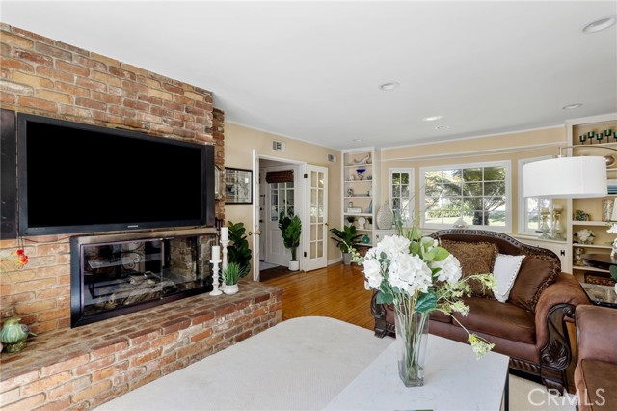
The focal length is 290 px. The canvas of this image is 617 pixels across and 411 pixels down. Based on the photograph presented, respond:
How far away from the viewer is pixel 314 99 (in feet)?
10.5

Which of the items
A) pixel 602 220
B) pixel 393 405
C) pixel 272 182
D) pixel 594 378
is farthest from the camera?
pixel 272 182

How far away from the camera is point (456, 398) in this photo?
1262mm

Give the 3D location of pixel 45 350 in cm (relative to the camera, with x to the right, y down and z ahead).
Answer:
(-159, 88, 175)

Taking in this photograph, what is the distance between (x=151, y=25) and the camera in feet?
6.07

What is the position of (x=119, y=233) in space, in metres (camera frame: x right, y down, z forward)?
(-1.51, 0.23, 2.30)

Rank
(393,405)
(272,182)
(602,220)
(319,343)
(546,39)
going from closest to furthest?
(393,405) < (546,39) < (319,343) < (602,220) < (272,182)

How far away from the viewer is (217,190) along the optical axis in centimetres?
312

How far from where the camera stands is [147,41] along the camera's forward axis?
2.05 meters

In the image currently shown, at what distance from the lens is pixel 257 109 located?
3520mm

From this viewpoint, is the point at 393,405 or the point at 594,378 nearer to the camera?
the point at 393,405

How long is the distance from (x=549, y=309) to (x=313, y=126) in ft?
11.2

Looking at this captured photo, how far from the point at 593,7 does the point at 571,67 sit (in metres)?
0.90

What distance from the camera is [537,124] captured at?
417cm

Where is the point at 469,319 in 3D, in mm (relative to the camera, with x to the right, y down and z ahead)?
(1322, 936, 2365)

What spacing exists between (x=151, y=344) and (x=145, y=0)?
86.0 inches

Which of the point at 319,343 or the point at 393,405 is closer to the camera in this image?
the point at 393,405

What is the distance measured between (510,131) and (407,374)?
4.64 metres

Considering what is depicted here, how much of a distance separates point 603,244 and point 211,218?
16.3 feet

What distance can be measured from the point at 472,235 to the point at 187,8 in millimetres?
3161

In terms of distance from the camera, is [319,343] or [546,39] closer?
[546,39]

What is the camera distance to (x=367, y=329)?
293cm

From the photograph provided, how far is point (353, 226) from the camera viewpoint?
5.98 m
